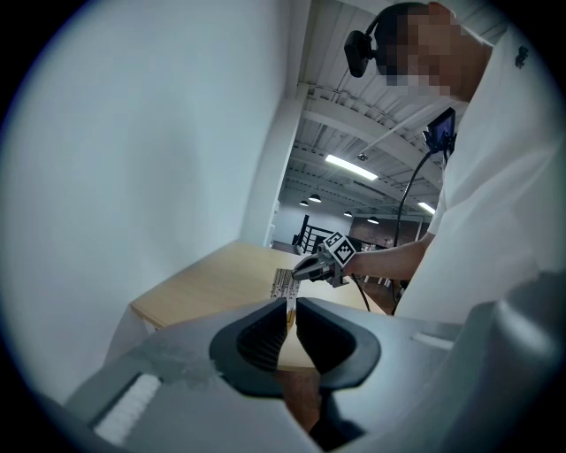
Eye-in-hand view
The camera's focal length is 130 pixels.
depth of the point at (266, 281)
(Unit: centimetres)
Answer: From where the picture was taken, the point at (266, 281) is about 62.5 centimetres away.
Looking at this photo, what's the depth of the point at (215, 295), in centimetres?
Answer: Relative to the camera, the point at (215, 295) sits at a depth of 41.9 centimetres.
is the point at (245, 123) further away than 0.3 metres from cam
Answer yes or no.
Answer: Yes.
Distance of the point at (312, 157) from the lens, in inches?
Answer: Along the camera's viewing axis, the point at (312, 157) is 116.9 inches out.
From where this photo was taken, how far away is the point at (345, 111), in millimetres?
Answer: The range from the camera to the point at (345, 111) is 1419 millimetres.
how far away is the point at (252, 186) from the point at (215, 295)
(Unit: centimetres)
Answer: The distance from the point at (215, 295) to the point at (252, 186) is 107.2 centimetres.
